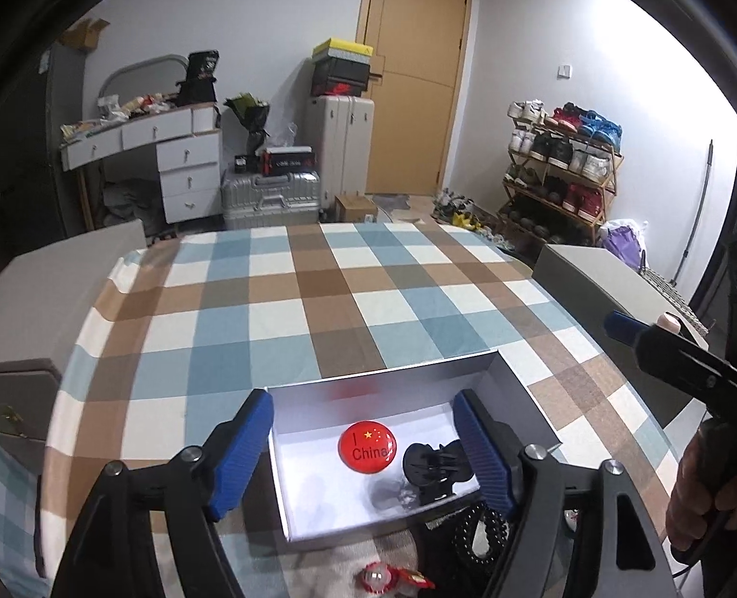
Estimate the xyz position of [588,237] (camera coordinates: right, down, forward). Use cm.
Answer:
(113.0, -34.0, 119.6)

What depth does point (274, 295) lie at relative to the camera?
353 mm

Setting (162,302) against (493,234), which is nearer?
(162,302)

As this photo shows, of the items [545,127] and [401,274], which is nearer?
[401,274]

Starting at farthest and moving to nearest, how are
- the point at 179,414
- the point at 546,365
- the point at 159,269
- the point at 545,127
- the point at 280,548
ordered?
1. the point at 545,127
2. the point at 159,269
3. the point at 546,365
4. the point at 179,414
5. the point at 280,548

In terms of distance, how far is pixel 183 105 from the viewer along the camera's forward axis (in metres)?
1.07

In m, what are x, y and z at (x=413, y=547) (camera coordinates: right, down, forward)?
(0.031, 0.165, 0.145)

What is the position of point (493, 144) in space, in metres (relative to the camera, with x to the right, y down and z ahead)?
(0.928, -1.167, 1.863)

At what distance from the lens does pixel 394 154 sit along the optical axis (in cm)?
212.7

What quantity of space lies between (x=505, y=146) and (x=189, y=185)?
2031mm

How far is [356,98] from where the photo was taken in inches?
52.48

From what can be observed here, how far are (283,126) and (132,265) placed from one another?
5.716 feet

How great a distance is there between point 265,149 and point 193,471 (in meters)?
1.43

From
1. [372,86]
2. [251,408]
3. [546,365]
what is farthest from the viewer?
[372,86]

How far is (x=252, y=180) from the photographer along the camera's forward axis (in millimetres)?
1209

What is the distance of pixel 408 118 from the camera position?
196.9cm

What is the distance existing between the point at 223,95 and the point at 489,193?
1981 mm

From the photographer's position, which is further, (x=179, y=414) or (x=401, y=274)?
(x=401, y=274)

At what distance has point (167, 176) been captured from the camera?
3.897 ft

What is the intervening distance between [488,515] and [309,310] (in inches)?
10.83

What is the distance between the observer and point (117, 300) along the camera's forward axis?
0.977ft

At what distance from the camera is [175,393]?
0.713 ft

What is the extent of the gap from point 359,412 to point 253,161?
4.702 ft
